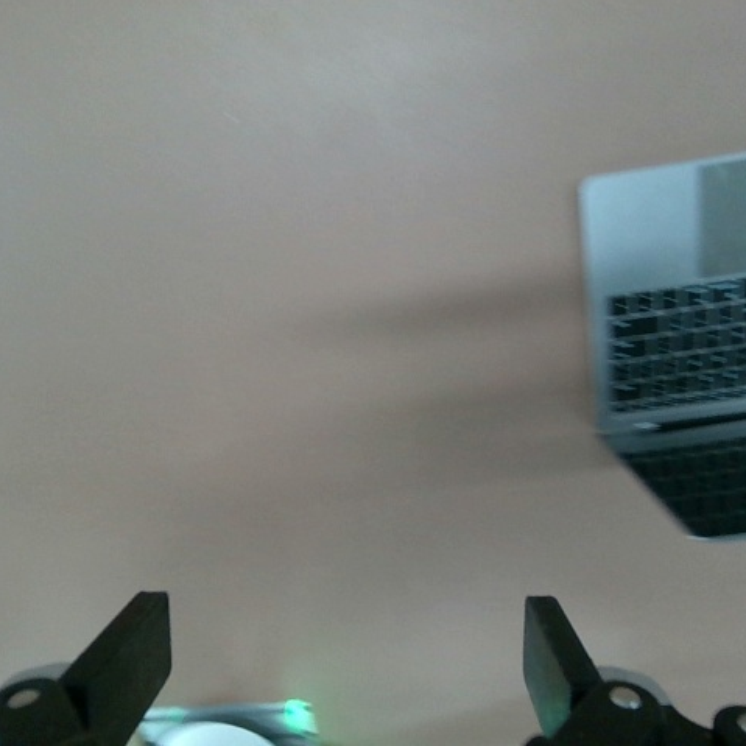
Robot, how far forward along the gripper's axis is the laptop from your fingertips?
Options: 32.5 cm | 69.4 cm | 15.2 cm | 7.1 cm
32.5 cm
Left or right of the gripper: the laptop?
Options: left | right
right
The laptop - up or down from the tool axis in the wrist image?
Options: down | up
up
